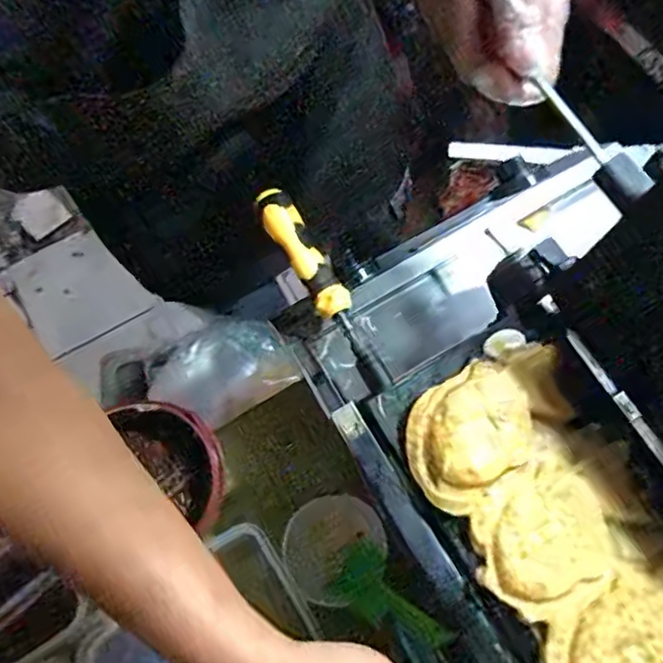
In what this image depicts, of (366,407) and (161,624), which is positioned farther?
(366,407)

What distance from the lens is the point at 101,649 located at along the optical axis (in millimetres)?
479

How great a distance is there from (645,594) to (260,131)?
21.87 inches

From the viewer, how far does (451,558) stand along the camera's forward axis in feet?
1.309

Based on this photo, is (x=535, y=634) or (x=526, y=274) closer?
(x=535, y=634)

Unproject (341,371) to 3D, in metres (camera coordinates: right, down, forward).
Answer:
(0.009, 0.033, 0.499)

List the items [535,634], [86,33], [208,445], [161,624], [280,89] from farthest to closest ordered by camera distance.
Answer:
[280,89] → [86,33] → [208,445] → [535,634] → [161,624]

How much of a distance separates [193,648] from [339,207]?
515 millimetres

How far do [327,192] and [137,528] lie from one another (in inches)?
18.51

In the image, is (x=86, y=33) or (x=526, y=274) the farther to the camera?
(x=86, y=33)

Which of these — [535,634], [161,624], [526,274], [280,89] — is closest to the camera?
[161,624]

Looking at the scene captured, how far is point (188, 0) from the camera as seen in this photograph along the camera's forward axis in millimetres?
568

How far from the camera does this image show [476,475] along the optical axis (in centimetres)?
38.6

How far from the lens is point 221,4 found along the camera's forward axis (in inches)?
22.60

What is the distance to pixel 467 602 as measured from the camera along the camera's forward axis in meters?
0.389

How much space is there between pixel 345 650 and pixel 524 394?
0.199 metres

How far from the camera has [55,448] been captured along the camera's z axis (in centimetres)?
34.8

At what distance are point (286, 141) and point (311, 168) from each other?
0.044m

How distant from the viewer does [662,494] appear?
0.383 metres

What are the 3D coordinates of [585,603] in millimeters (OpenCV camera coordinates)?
(160, 171, 376)

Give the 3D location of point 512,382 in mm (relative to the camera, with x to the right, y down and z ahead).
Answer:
(126, 35, 409)

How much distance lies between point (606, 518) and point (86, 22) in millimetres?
615

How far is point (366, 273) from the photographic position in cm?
53.1
